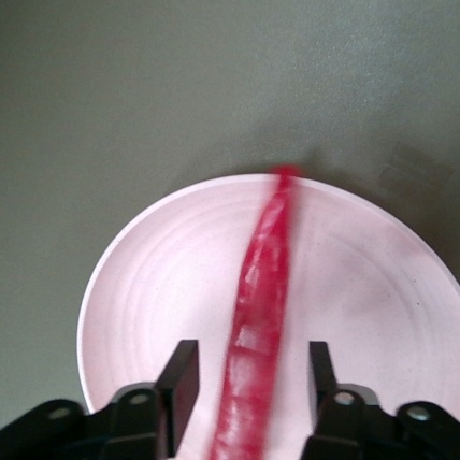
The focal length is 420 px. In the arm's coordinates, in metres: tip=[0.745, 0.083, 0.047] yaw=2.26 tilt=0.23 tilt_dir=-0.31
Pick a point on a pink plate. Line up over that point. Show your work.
Pink plate: at (383, 300)
Spot straight below the gripper: (274, 314)
Gap right in the image ≈ 0.052 m
Gap up in the image ≈ 0.009 m
Image right, in the arm's axes = (cos(yaw), sin(yaw)) = (cos(2.26), sin(2.26)) = (-0.636, 0.772)
Image up, in the arm's axes = (-sin(yaw), cos(yaw)) = (-0.772, -0.636)
Move = gap right × image right + gap up × image up = 0.052 × (-0.636, 0.772) + 0.009 × (-0.772, -0.636) = (-0.040, 0.034) m
Target = tip + move = (0.745, 0.083) + (-0.040, 0.034) = (0.705, 0.117) m
Distance to move = √((-0.040)² + 0.034²) = 0.052 m
Already lined up (within 0.02 m)? 0.052 ≥ 0.02, so no
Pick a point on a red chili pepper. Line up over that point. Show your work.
Red chili pepper: at (266, 278)
Spot straight below the gripper: (274, 314)
Gap right in the image ≈ -0.004 m
Gap up in the image ≈ 0.019 m
Image right, in the arm's axes = (cos(yaw), sin(yaw)) = (cos(2.26), sin(2.26)) = (-0.636, 0.772)
Image up, in the arm's axes = (-sin(yaw), cos(yaw)) = (-0.772, -0.636)
Move = gap right × image right + gap up × image up = -0.004 × (-0.636, 0.772) + 0.019 × (-0.772, -0.636) = (-0.012, -0.015) m
Target = tip + move = (0.745, 0.083) + (-0.012, -0.015) = (0.733, 0.068) m
Distance to move = √((-0.012)² + (-0.015)²) = 0.019 m
Already lined up (within 0.02 m)? 0.019 < 0.02, so yes
